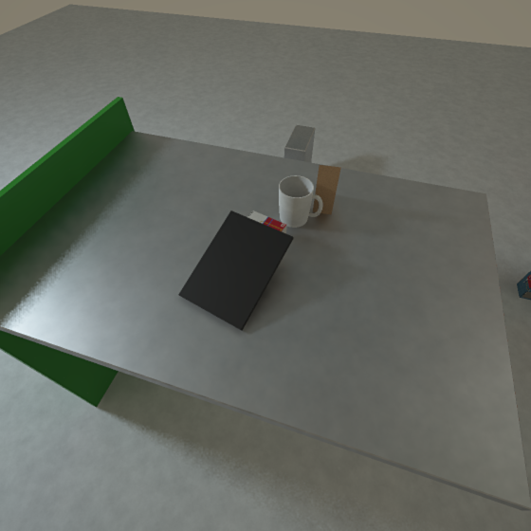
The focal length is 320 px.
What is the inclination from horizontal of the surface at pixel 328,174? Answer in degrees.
90
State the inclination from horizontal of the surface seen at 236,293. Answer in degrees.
20
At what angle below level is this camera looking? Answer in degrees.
52
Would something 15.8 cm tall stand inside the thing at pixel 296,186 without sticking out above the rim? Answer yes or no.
no
